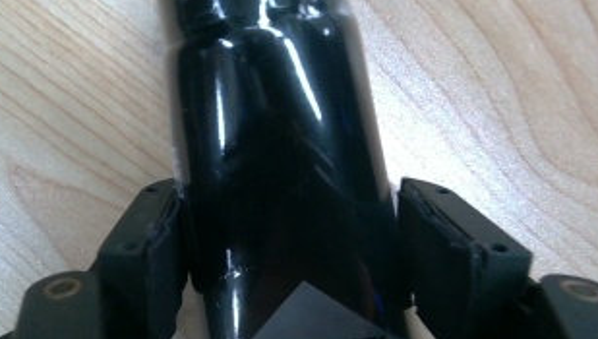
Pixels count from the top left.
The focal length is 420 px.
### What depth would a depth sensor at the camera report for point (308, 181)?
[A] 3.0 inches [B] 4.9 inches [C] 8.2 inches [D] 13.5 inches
[A]

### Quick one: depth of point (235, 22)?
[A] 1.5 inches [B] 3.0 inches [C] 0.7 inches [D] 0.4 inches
[B]

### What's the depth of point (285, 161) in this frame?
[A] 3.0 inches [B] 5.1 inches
[A]

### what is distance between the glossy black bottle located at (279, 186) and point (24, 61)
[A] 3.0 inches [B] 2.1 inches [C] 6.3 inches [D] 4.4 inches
[A]

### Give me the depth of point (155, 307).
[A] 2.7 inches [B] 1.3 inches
[A]

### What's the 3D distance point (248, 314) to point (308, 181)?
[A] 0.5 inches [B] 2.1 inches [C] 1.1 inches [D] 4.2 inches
[C]

